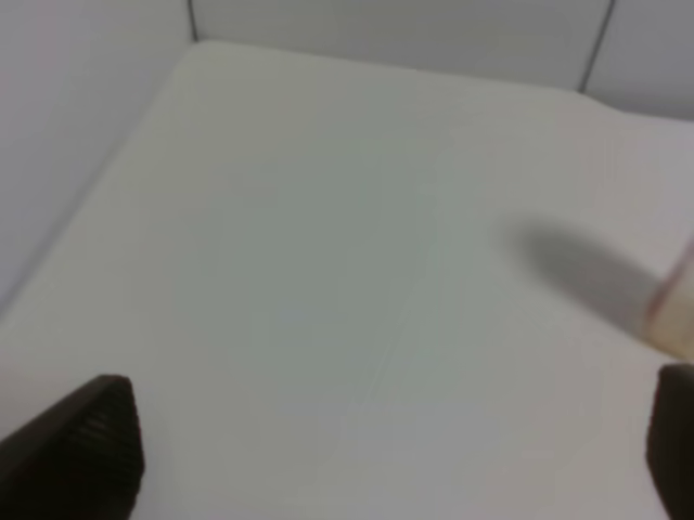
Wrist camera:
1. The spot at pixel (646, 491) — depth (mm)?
388 mm
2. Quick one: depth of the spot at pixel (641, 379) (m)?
0.441 m
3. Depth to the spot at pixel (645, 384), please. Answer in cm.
43.9 cm
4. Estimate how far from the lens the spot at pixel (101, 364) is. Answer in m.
0.438 m
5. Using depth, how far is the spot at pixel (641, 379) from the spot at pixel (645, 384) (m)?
0.004 m
